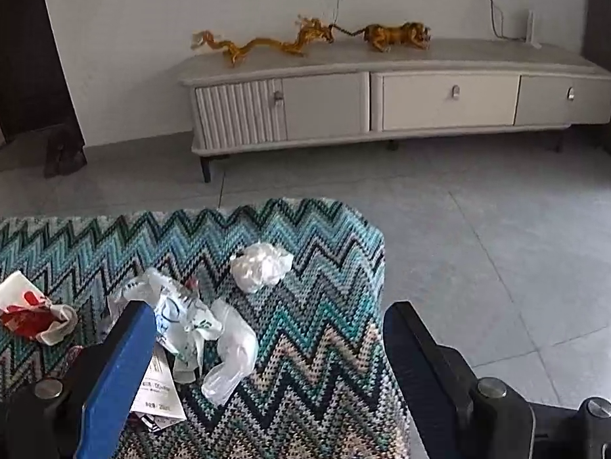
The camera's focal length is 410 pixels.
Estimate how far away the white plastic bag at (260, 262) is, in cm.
41.9
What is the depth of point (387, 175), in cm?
142.7
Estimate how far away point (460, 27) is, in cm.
142.4
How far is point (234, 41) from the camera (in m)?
1.455
